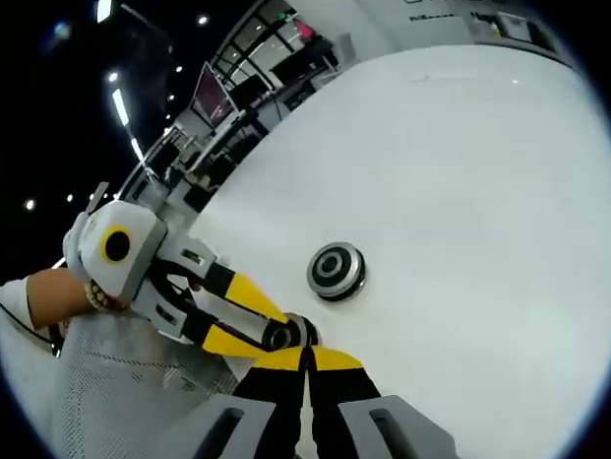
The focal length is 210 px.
Q1. In terms of distance to the camera, which is greater: point (412, 390) or the small metal wheel @ (284, 334)?
A1. the small metal wheel @ (284, 334)

Q2. Report the depth value at point (268, 89).
A2. 217 cm

Q3. What's the distance to point (305, 221) from the camera position?
A3. 22 cm

Q4. Who is nearer to the camera, point (388, 362) or point (302, 280)?
A4. point (388, 362)

Q5. Tell me the distance between the small metal wheel @ (284, 334) and point (412, 390).
A5. 9 cm

Q6. What distance is point (165, 136) from the camera at?
A6. 363 cm

Q7. I want to know how far point (243, 207) is from the camera.
A7. 35 cm

Q8. In the actual world, point (268, 89) is how far from point (165, 136)?
A8. 310 cm

